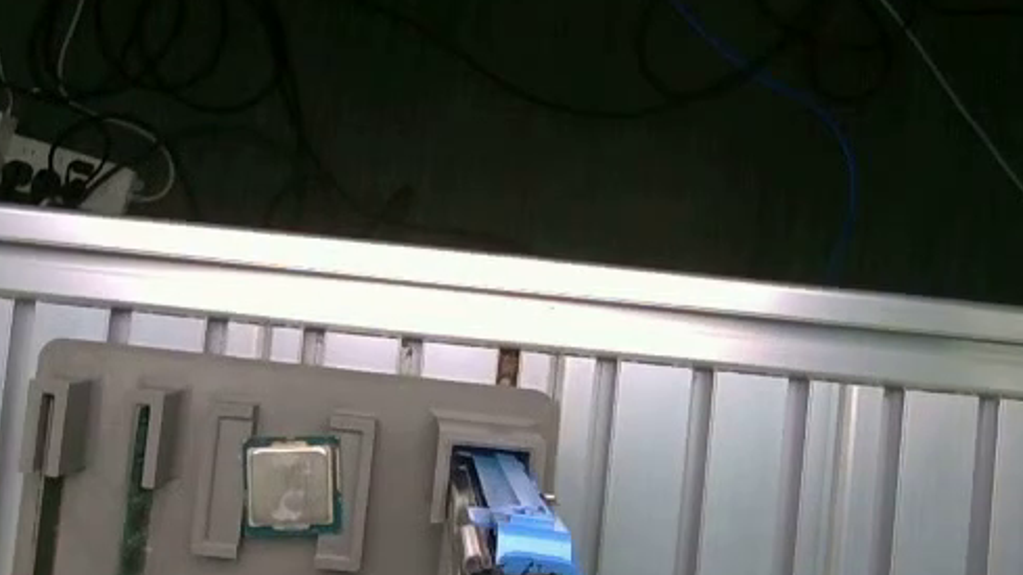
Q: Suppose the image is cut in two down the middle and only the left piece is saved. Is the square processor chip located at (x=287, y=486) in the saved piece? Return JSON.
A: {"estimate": "yes"}
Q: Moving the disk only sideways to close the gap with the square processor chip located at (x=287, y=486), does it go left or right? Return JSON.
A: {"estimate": "left"}
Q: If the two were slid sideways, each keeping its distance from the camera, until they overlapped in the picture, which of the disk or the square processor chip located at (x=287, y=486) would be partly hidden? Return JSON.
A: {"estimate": "the square processor chip"}
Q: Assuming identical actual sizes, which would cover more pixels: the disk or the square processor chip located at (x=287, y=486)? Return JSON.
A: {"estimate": "the disk"}
